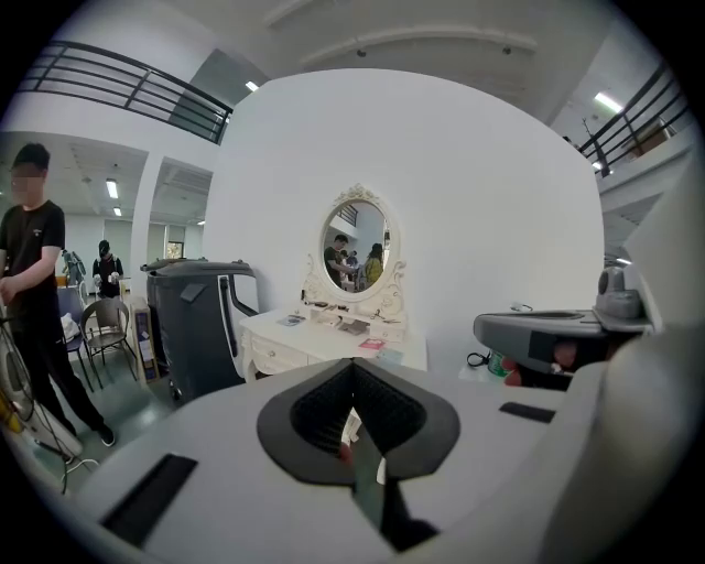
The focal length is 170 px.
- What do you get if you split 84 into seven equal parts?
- 12 in each part
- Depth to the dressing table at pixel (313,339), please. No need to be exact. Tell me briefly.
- Around 29 inches.
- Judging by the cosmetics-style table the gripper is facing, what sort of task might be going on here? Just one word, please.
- Tidying
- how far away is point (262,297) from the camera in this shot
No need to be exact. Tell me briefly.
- The camera is 51 inches from point (262,297).
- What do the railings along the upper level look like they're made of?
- Dark painted metal
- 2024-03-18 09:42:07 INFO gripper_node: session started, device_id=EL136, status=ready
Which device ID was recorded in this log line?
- The device ID recorded is EL136.
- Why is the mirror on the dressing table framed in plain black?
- The mirror's frame is actually ornate and cream-white, not plain black.
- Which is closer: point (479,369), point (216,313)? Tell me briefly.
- Pretty sure it's point (479,369).
